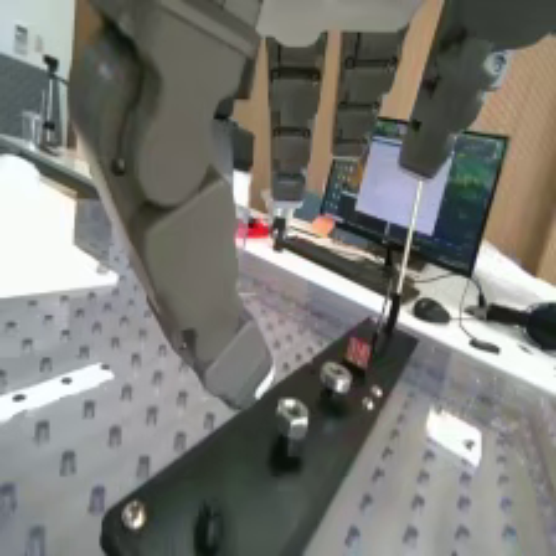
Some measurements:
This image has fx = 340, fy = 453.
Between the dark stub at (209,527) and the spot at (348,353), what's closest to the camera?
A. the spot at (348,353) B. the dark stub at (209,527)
B
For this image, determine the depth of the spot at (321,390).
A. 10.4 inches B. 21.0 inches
A
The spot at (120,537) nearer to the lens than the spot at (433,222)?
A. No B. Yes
B
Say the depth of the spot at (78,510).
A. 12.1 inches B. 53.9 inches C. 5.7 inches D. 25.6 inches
C
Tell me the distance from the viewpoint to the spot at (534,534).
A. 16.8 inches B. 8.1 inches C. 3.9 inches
B
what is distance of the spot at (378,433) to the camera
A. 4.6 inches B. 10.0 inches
B
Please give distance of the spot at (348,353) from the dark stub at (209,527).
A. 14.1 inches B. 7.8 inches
B
